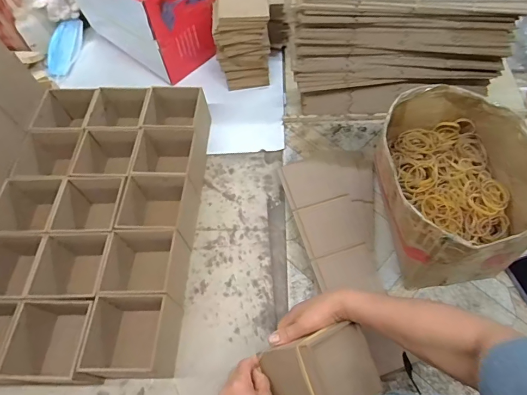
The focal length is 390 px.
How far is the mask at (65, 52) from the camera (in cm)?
102.5
